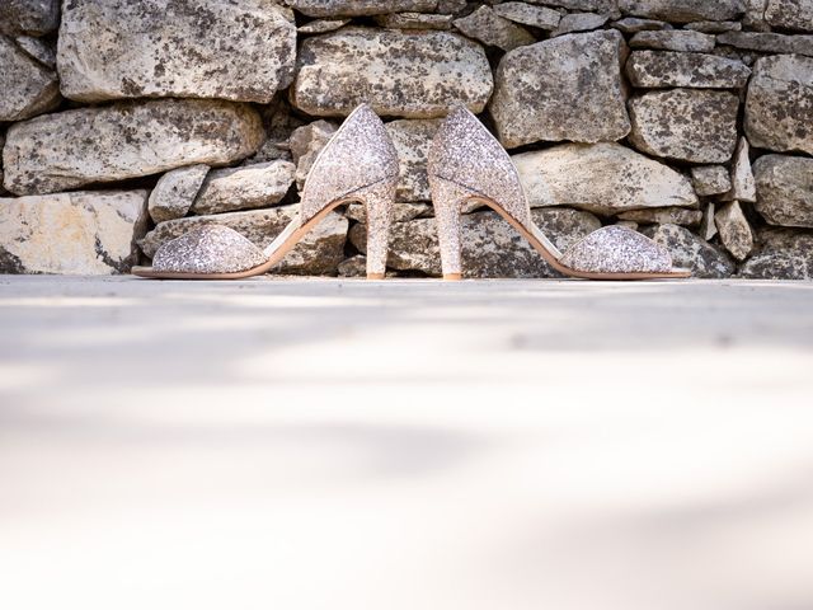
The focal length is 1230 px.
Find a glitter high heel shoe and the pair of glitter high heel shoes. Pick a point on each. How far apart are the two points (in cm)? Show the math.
Glitter high heel shoe: pixel (323, 191), depth ≈ 106.5 cm
Pair of glitter high heel shoes: pixel (376, 188), depth ≈ 107.5 cm
Gap in the image plane ≈ 4.6 cm
Depth gap = 107.5 − 106.5 = 1.0 cm
Distance = √(gap in the image plane² + depth gap²) = √(4.6² + 1.0²) = 4.7 cm
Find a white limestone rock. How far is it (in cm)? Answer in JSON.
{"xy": [391, 73], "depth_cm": 118.7}
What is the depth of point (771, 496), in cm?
46.9
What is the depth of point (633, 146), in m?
1.234
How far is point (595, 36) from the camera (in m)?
1.194
